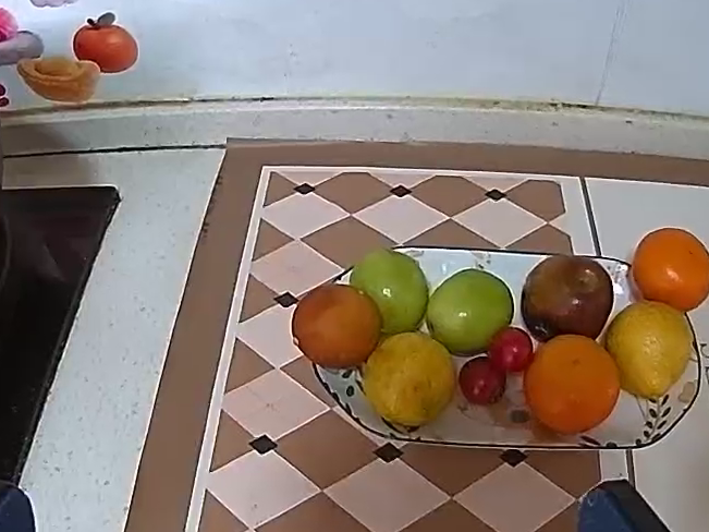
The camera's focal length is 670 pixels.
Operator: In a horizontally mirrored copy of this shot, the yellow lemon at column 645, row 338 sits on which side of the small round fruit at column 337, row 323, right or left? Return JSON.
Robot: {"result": "left"}
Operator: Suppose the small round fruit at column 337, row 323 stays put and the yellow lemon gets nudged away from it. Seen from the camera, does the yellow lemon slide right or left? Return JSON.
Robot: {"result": "right"}
